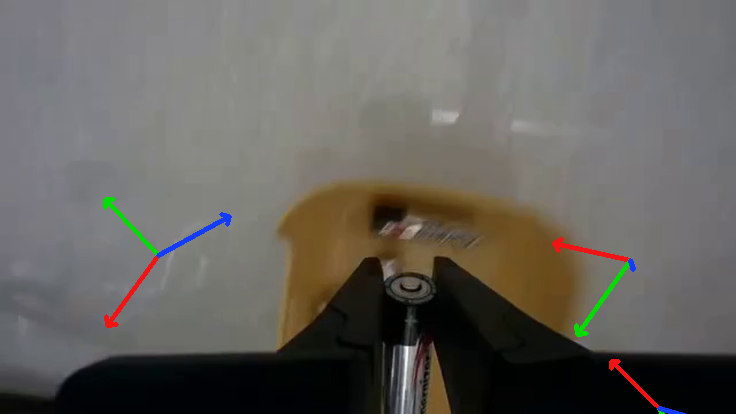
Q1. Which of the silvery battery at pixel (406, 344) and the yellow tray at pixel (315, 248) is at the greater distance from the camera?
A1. the yellow tray

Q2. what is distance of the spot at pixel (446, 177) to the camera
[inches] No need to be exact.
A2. about 7 inches

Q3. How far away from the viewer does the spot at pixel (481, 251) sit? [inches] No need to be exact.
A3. about 8 inches

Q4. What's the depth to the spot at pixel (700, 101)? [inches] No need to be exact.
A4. about 7 inches

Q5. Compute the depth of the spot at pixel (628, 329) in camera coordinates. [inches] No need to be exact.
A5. about 8 inches

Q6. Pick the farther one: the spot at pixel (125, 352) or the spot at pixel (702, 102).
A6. the spot at pixel (125, 352)

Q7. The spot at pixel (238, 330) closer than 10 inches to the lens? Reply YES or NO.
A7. YES

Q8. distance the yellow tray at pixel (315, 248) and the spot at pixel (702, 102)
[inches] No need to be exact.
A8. about 8 inches

